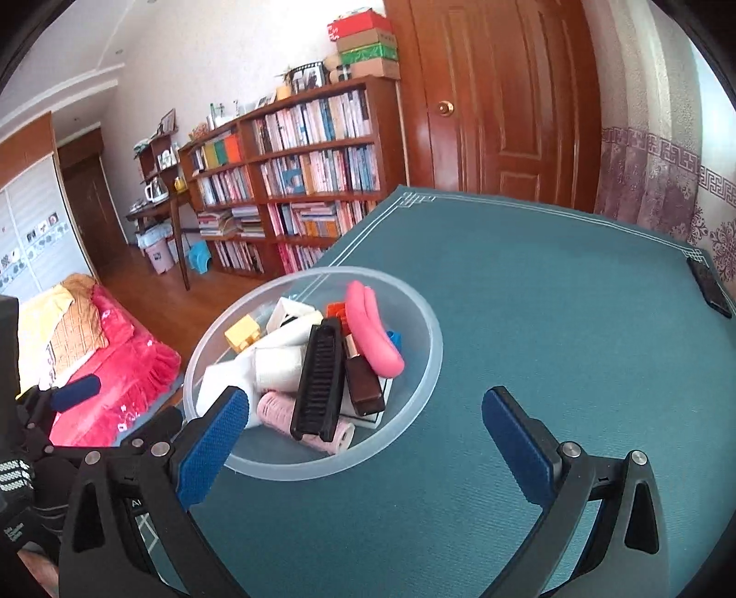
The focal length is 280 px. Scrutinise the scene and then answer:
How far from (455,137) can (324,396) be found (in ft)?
3.85

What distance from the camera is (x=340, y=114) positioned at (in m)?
1.01

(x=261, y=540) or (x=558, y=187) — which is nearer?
(x=261, y=540)

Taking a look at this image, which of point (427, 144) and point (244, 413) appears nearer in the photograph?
point (244, 413)

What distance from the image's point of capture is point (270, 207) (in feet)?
4.88

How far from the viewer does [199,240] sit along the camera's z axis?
83.82 inches

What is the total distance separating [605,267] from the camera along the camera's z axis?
28.4 centimetres

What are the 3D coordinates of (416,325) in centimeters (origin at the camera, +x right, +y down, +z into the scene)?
(4.4, 1.5, 23.1)

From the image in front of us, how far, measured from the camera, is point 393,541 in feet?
0.42

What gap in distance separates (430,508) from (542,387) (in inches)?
5.07

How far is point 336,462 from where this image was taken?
0.14 meters

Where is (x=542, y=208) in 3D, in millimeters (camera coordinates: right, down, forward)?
(348, -193, 445)

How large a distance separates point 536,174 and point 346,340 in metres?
1.14

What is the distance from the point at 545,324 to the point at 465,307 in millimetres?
87

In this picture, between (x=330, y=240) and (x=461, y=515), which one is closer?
(x=461, y=515)

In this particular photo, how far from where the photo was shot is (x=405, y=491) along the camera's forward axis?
152 mm

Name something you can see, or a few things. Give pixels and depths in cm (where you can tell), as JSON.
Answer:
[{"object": "phone", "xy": [711, 287]}, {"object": "comb", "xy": [320, 382], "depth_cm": 18.0}]

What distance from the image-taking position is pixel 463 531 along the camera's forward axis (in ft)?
0.40
